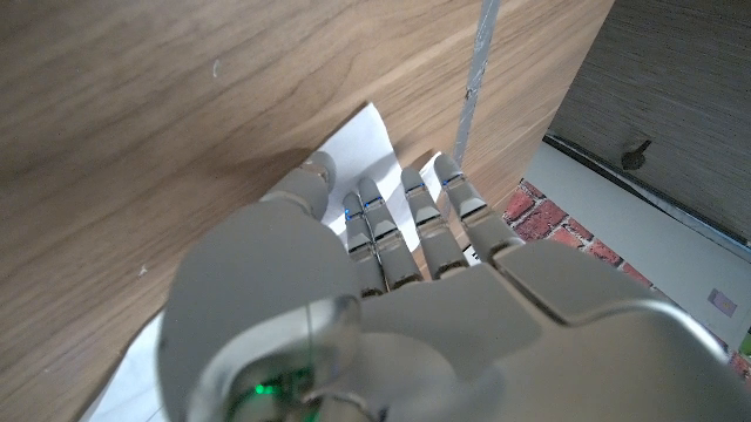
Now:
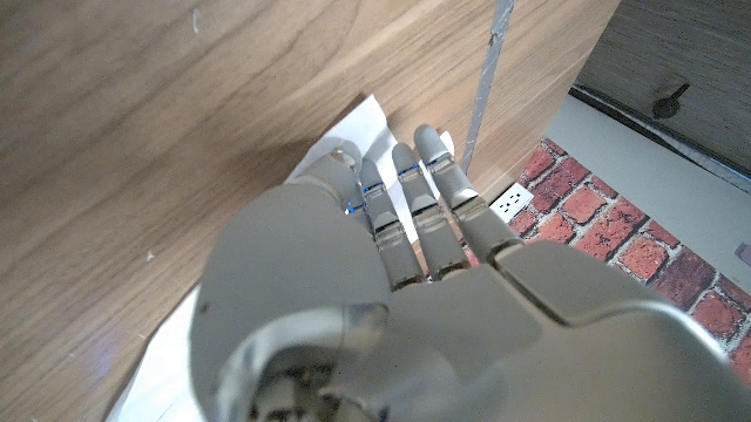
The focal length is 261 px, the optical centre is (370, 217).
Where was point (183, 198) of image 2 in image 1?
[183, 217]
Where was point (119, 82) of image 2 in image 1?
[143, 113]
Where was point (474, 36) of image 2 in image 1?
[452, 91]
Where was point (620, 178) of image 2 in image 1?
[595, 222]
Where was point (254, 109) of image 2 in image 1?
[256, 141]
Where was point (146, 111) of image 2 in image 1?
[162, 138]
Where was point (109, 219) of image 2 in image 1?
[112, 232]
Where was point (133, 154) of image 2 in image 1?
[144, 174]
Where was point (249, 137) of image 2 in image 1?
[249, 165]
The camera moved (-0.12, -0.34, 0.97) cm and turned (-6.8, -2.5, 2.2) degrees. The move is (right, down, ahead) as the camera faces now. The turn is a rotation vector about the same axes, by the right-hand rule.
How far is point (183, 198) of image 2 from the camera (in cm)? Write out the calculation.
Match in image 1: (183, 217)
Lens distortion: small
With the camera's turn undone = (183, 217) rotated by (6.8, 2.5, -2.2) degrees = (198, 193)
Parallax in x = 198 - 183 = 15 px
Pixels from centre = 198 - 370 = -172 px
Depth = (focal length * move right - pixels from centre * move ahead) / parallax = (261 * (-0.12) - (-172) * 0.97) / 15 = (-31.32 - (-166.84)) / 15 = 135.52 / 15 = 9.0 cm
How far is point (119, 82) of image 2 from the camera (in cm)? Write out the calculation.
Match in image 1: (143, 113)
Lens distortion: small, but non-square pixels can throw off triangulation
Estimated depth ~ 6.4 cm
